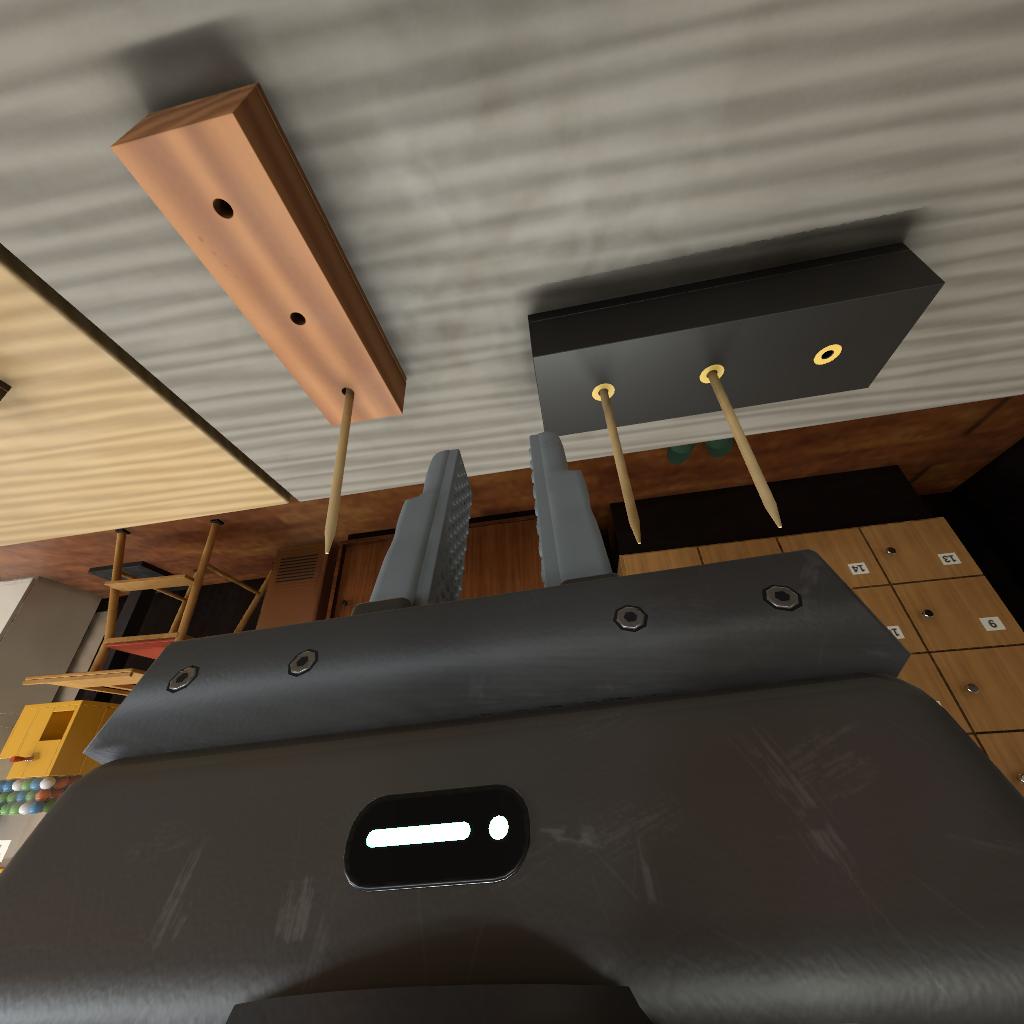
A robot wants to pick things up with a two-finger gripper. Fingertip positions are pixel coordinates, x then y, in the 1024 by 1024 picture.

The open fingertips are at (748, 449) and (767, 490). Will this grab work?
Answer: Yes

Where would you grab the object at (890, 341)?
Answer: [[749, 486], [766, 456]]

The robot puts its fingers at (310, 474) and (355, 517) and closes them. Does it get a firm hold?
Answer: Yes

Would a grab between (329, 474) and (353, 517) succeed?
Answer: Yes

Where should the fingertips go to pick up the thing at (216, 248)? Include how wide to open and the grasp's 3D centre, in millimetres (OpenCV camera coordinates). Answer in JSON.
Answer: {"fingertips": [[300, 471], [363, 520]], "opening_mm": 49, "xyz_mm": [-92, -7, 215]}

